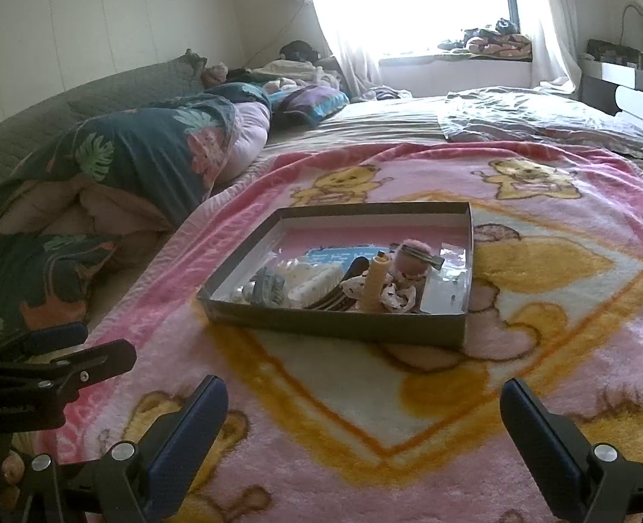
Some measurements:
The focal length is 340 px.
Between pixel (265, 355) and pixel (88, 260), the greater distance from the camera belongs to pixel (88, 260).
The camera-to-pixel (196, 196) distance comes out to 66.7 cm.
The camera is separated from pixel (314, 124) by 132.6 cm.
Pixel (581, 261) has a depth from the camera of 31.7 cm.
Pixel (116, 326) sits 44.9 cm from the camera.
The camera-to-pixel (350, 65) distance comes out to 239.5 cm.
